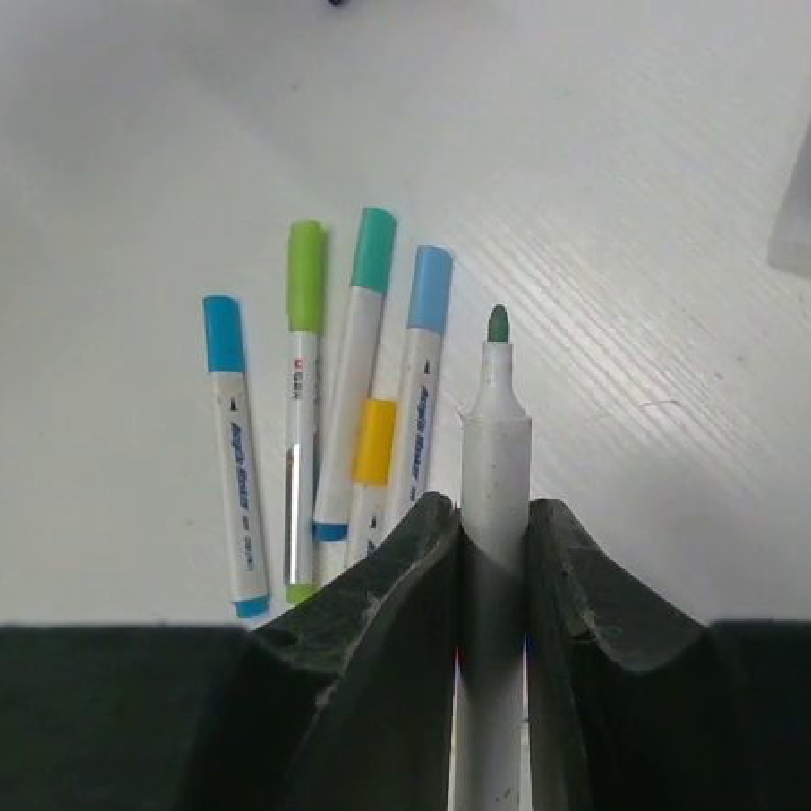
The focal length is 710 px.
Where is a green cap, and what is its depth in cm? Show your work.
Position in the image: (305, 242)
Endpoints: (305, 221), (305, 330)
Size in the image = 330 − 221 = 109 px
True size ≈ 4.1 cm
Depth = focal length × true size / size in the image = 710 × 4.1 / 109 = 26.7 cm
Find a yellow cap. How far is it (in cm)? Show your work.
Position in the image: (376, 421)
Endpoints: (369, 484), (380, 399)
Size in the image = √((380 − 369)² + (484 − 399)²) = 86 px
True size ≈ 3.1 cm
Depth = focal length × true size / size in the image = 710 × 3.1 / 86 = 25.6 cm
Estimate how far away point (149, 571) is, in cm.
27.6
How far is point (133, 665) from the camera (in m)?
0.03
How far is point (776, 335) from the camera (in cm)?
23.1
